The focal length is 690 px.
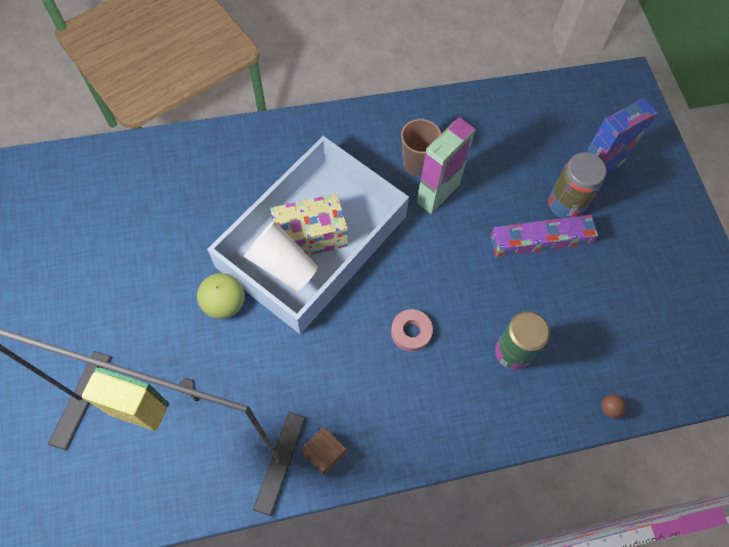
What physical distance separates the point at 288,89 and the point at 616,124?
5.043ft

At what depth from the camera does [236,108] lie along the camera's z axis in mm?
2445

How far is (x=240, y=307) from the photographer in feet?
3.867

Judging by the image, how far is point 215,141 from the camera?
1346 millimetres

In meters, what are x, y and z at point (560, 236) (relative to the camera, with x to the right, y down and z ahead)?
(0.360, -0.068, 1.238)

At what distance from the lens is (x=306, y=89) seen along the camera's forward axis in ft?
8.157

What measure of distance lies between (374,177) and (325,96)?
1.332 metres

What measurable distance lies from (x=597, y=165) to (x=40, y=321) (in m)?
0.998

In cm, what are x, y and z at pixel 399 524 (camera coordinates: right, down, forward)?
(9.7, 69.8, 190.4)

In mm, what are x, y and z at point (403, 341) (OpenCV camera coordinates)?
(68, 116, 1173)

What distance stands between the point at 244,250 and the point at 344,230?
193 millimetres

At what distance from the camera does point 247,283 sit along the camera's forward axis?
116.3 cm

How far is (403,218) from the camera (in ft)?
4.214

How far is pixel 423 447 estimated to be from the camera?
3.679ft

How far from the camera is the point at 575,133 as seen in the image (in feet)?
4.512

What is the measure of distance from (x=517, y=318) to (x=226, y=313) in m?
0.481

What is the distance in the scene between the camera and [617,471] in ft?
6.467

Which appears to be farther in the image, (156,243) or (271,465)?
(156,243)

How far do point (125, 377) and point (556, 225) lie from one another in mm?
802
